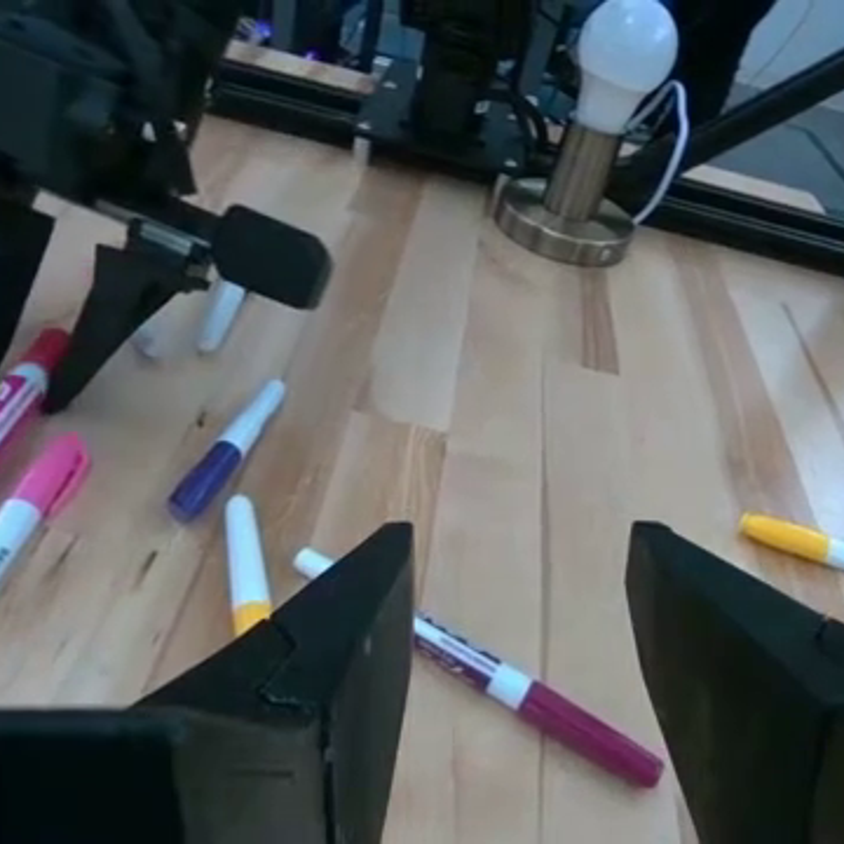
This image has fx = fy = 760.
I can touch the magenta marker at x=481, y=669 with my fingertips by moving 0 cm to the left, 10 cm down and 10 cm forward.
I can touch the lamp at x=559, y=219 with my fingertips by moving 6 cm to the right, 1 cm up and 43 cm forward.
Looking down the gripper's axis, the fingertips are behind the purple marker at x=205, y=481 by 16 cm.
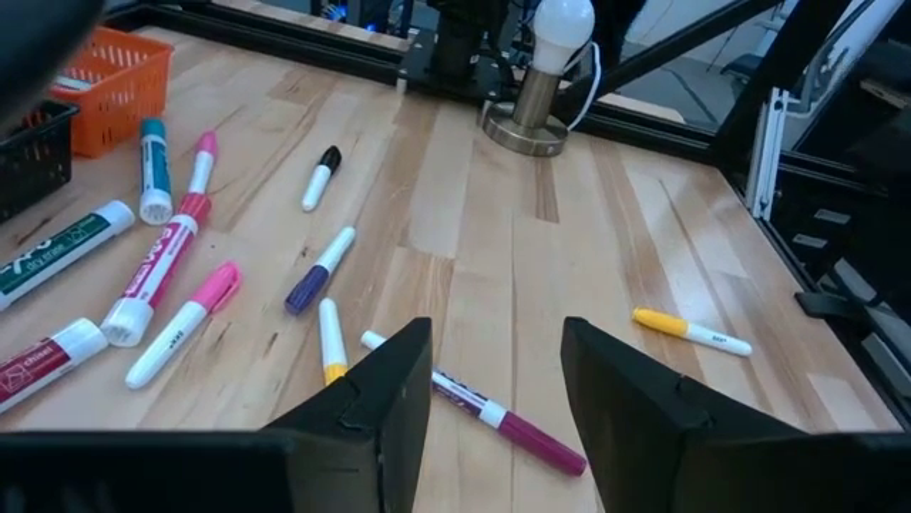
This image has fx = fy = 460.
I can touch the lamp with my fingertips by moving 6 cm to the right, 2 cm up and 43 cm forward.
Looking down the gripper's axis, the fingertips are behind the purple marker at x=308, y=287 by 16 cm.
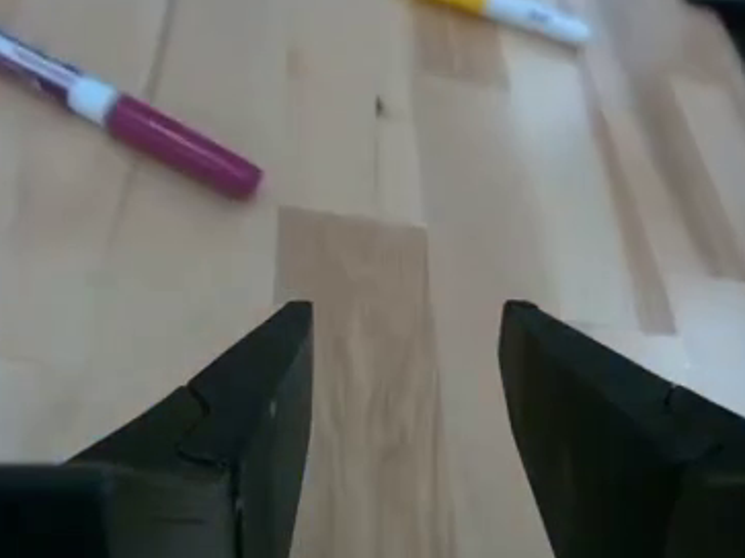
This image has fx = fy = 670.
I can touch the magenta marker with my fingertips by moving 8 cm to the left, 3 cm up and 9 cm forward.
